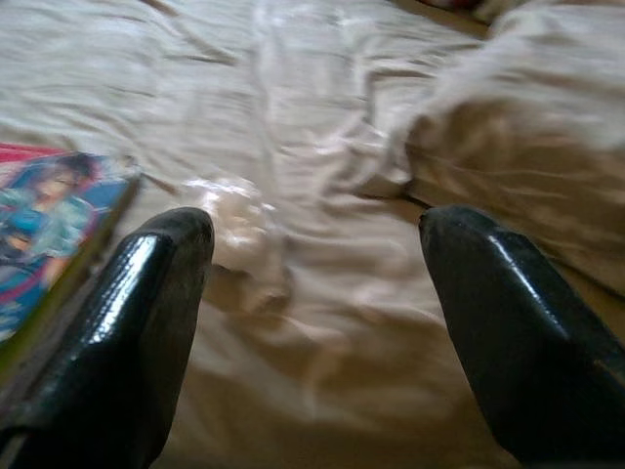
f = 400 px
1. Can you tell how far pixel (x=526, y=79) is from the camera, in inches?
approximately 13.3 in
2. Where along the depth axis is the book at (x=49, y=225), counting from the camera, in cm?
approximately 30.2 cm
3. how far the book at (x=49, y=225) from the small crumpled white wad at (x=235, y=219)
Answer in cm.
approximately 14.9 cm
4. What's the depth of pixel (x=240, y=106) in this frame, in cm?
approximately 48.2 cm
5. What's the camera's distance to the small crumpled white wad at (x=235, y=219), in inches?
approximately 11.2 in
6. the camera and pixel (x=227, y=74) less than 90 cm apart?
yes
